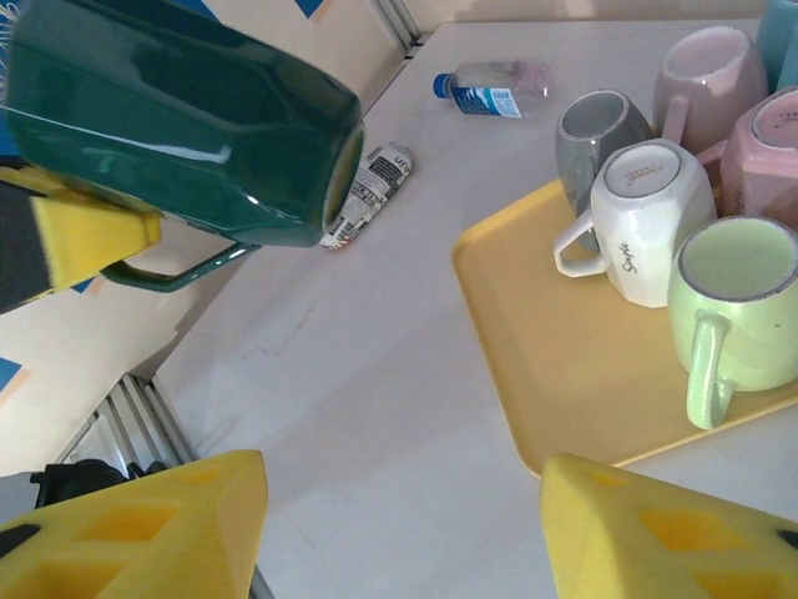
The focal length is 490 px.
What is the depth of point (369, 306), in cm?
55.0
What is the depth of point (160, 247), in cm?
72.5
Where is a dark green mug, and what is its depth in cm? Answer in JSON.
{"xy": [162, 111], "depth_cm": 16.3}
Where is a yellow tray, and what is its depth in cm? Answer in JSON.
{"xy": [589, 373], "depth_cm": 38.1}
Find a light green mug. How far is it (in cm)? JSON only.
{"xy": [732, 290], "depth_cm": 25.8}
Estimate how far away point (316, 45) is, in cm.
76.5
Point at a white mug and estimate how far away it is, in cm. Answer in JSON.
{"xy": [652, 199], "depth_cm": 30.1}
